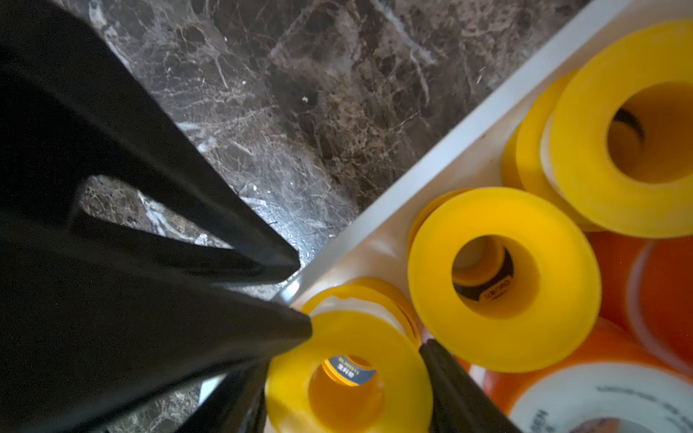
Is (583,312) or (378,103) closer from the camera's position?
(583,312)

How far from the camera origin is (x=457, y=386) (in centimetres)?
7.0

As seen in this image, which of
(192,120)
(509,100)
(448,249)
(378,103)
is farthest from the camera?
(192,120)

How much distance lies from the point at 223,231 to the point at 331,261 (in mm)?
32

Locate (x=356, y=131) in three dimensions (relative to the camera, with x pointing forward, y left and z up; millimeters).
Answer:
(134, -6, 43)

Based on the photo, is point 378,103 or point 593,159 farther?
point 378,103

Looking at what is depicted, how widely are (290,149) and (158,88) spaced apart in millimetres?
96

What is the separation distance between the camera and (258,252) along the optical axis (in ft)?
0.254

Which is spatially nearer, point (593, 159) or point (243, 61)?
point (593, 159)

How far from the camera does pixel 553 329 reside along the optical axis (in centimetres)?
7.8

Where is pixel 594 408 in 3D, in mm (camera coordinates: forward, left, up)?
(81, -83, -61)

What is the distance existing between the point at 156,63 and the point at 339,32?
0.390 feet

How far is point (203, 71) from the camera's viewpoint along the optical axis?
14.7cm

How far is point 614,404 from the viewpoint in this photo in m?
0.079

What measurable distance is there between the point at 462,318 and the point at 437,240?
27mm

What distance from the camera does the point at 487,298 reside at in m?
0.112

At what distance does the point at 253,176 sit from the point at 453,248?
119 millimetres

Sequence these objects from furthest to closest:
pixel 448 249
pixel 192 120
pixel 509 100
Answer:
pixel 192 120
pixel 448 249
pixel 509 100

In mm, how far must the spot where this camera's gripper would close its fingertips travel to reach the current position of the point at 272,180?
98

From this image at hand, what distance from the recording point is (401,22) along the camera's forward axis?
12.2 cm

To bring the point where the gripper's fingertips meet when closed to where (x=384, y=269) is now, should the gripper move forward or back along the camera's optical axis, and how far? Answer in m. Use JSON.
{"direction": "forward", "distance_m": 0.042}

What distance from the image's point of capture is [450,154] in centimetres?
6.5

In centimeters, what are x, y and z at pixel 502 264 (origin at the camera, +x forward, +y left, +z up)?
(11.1, -7.2, -2.1)

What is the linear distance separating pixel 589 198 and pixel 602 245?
4.7cm

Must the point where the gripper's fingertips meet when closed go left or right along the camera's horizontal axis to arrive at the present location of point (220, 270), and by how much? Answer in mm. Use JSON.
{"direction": "left", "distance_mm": 42}

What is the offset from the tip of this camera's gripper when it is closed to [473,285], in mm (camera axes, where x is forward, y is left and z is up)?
(19, -59, 20)

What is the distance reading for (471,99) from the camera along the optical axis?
121mm
